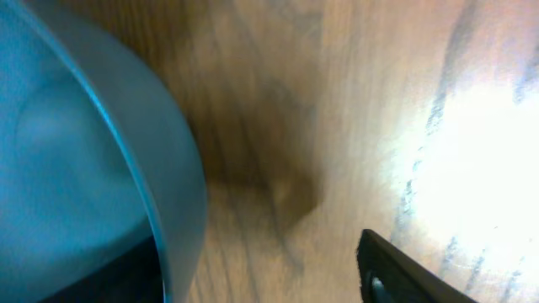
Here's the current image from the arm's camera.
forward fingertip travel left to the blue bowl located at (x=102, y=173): 5 cm
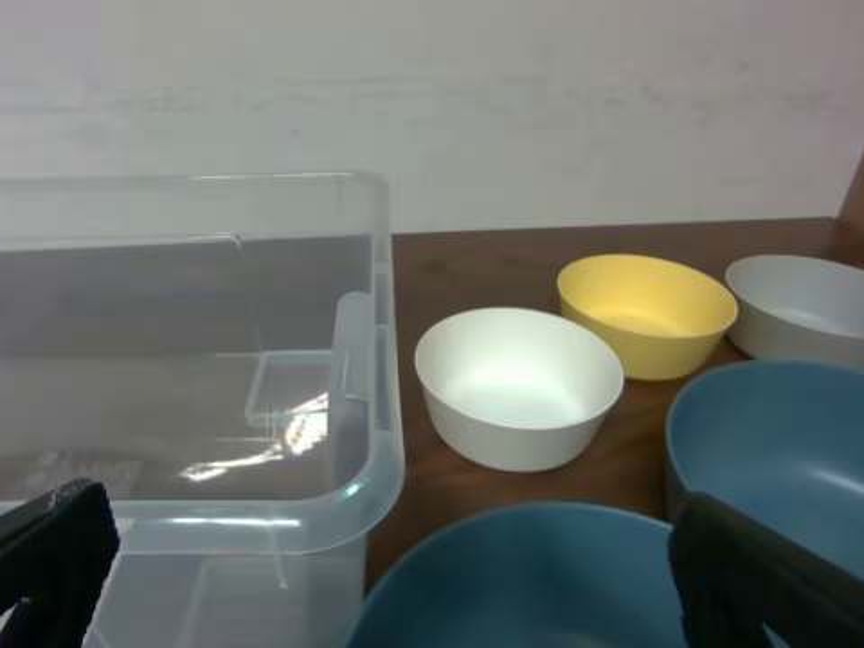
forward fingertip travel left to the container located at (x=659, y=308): 35 cm
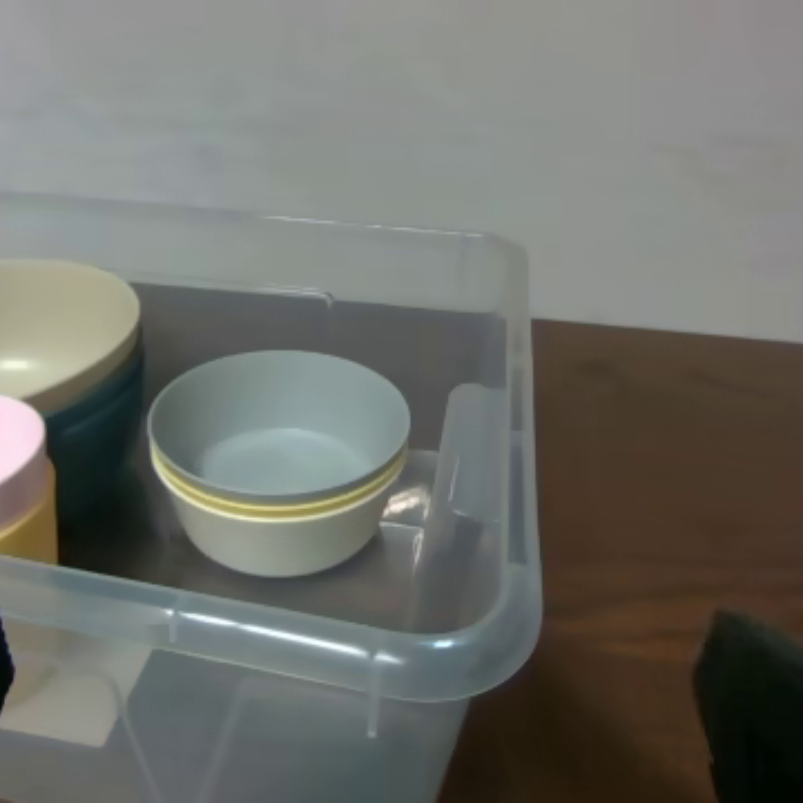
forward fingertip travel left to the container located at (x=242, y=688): 5 cm
